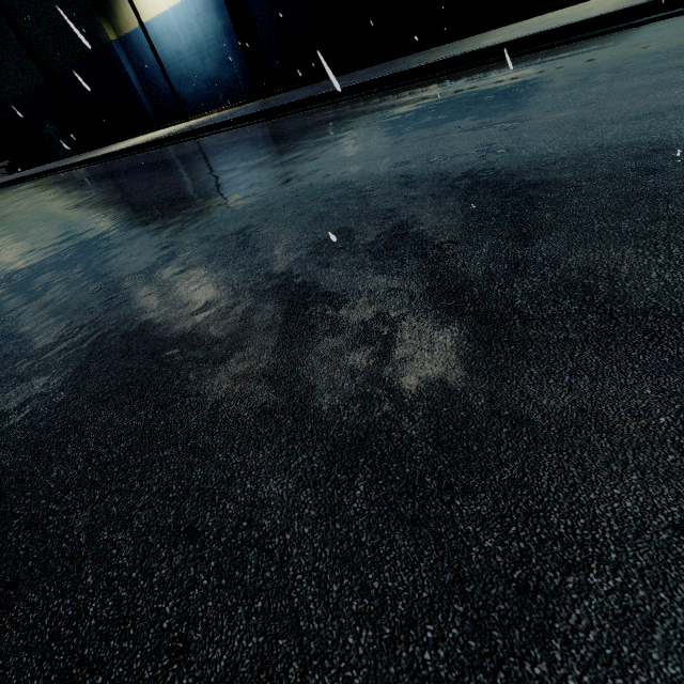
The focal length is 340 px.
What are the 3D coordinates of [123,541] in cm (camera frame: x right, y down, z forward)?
(-77, 70, 120)

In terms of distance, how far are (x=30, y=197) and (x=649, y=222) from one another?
1766 centimetres

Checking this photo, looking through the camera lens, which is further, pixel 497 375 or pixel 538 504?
pixel 497 375

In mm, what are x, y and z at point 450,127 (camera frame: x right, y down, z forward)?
(1367, -2700, 4309)

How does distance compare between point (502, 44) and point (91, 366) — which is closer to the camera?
point (91, 366)

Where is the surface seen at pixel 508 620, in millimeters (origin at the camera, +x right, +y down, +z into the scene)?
(387, 648, 796)

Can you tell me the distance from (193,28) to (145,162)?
15.1 metres

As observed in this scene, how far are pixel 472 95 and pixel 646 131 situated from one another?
3.62m

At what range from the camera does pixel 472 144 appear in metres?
3.55

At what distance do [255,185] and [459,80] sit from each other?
17.2ft

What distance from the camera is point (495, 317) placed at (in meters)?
1.56

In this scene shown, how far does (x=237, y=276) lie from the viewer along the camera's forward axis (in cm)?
262

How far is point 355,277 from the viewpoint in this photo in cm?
215

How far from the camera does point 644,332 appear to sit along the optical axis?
4.22ft

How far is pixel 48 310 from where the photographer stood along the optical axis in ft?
10.3

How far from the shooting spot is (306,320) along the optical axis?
1938 mm

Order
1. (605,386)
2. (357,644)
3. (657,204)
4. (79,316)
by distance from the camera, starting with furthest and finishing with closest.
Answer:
(79,316), (657,204), (605,386), (357,644)

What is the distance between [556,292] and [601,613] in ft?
4.06

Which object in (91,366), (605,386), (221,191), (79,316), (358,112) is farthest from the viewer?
(358,112)

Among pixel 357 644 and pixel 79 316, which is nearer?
pixel 357 644

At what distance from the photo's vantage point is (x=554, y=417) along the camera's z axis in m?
1.13

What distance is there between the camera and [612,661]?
709mm

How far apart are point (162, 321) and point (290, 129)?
24.2 feet
